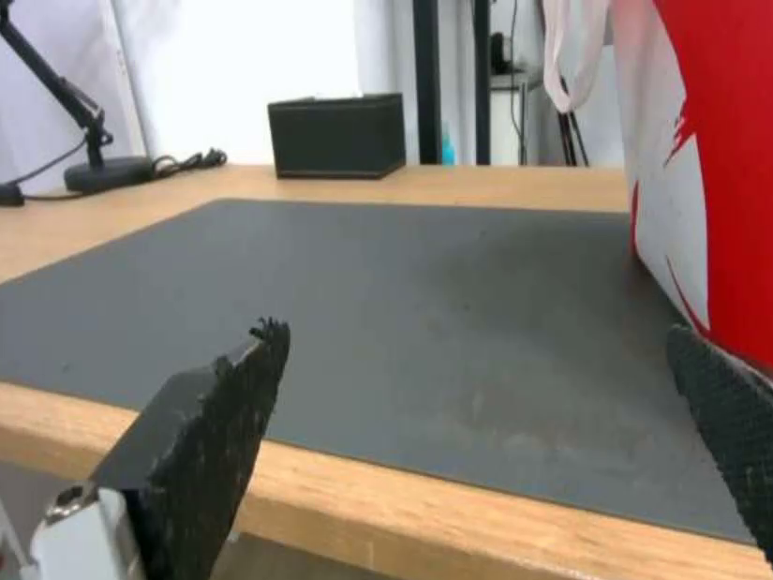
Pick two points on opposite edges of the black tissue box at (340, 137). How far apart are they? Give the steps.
Physical size ≈ 23.0 cm
Endpoints: (271, 142), (404, 134)
Apparent size = √((404 − 271)² + (142 − 134)²) = 133 px
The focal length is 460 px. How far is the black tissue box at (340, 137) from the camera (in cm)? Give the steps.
Depth = focal length × physical size / apparent size = 460 × 23.0 / 133 = 79.5 cm
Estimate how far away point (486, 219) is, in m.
0.544
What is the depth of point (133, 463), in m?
0.072
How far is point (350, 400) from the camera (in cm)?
27.5
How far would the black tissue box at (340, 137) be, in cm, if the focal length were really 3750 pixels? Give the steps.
Depth = focal length × physical size / apparent size = 3750 × 23.0 / 133 = 648.5 cm
